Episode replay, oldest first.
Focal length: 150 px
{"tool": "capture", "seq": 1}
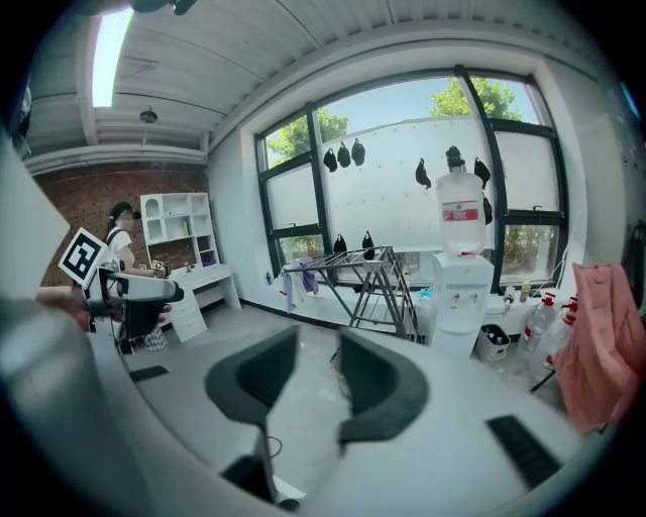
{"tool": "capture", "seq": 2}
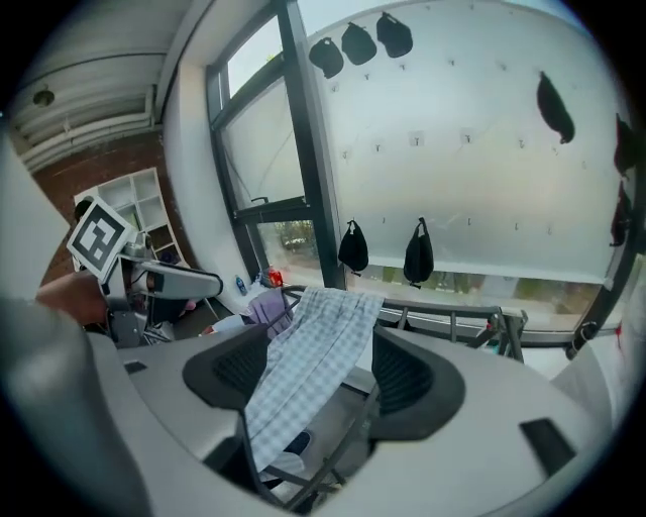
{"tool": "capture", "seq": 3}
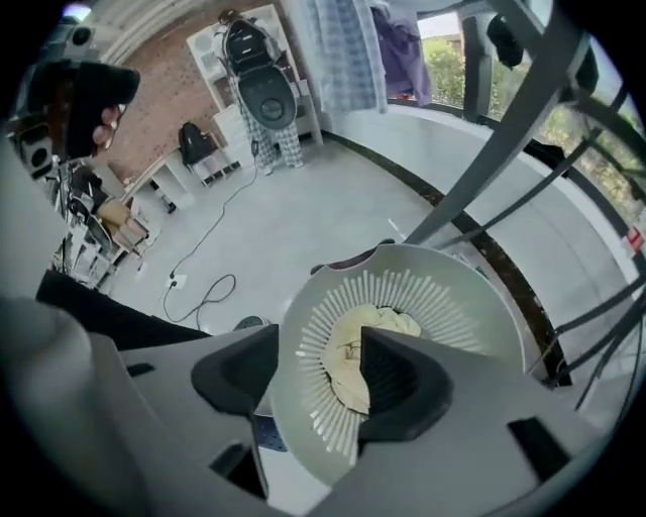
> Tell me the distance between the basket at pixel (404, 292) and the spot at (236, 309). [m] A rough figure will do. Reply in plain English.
Around 0.6 m.
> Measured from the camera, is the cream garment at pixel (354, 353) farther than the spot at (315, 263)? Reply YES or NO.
NO
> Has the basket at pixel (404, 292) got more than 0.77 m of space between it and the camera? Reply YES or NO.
NO
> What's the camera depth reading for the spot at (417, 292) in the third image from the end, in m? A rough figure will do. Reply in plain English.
About 1.3 m.
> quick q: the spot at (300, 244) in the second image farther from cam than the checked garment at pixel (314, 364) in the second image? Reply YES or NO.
YES
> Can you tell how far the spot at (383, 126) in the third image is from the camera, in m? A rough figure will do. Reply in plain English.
It's roughly 0.7 m from the lens.
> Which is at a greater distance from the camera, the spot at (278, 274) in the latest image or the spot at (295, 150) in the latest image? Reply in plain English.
The spot at (295, 150) in the latest image.
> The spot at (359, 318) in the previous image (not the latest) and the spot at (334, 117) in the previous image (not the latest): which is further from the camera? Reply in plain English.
the spot at (334, 117) in the previous image (not the latest)
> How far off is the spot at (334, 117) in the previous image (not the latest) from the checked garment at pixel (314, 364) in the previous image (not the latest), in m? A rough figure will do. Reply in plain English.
Approximately 0.9 m.
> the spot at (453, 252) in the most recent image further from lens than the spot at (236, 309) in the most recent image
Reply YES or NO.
NO
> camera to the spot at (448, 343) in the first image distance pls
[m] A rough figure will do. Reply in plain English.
0.7 m.
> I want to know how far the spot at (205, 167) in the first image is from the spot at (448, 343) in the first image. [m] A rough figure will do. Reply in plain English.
About 3.8 m apart.
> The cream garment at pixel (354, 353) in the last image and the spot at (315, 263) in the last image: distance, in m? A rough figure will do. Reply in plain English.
The distance is about 0.4 m.
